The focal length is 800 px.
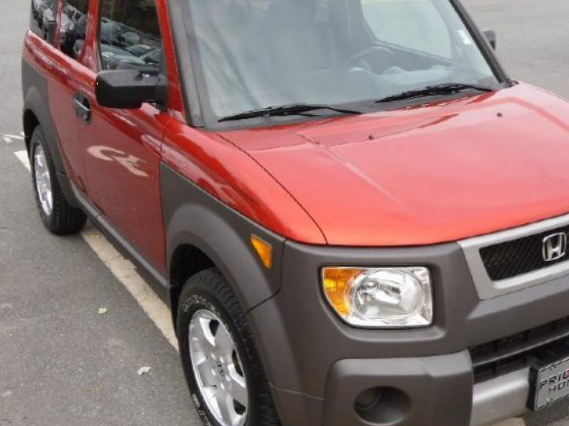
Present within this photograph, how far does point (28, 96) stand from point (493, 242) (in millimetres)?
3846

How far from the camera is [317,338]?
252 cm

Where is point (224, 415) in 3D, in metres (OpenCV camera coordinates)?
(-0.23, 0.80, 3.20)

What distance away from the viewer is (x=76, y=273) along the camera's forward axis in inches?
198

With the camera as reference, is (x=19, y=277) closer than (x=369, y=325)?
No

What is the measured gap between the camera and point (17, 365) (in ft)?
13.0

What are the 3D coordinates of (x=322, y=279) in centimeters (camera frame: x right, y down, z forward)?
(12, 21, 250)

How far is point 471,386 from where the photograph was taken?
100 inches

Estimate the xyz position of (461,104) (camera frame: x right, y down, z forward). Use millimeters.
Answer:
(766, -470, 3460)

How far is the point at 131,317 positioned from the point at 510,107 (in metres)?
2.32

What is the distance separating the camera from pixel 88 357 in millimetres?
4034

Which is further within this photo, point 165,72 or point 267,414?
point 165,72

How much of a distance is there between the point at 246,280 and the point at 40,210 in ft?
11.6

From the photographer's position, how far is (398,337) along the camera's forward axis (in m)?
2.51

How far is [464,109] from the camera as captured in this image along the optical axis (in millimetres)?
3375

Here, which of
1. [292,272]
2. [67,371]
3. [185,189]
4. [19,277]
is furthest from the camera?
[19,277]

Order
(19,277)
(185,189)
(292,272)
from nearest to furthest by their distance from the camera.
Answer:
(292,272)
(185,189)
(19,277)

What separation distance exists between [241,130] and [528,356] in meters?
1.35

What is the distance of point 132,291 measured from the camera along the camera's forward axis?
474 cm

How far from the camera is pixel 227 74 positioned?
3.34m

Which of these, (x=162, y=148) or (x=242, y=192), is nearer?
(x=242, y=192)

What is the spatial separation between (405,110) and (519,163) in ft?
2.16

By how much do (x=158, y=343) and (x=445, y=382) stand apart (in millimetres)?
2000
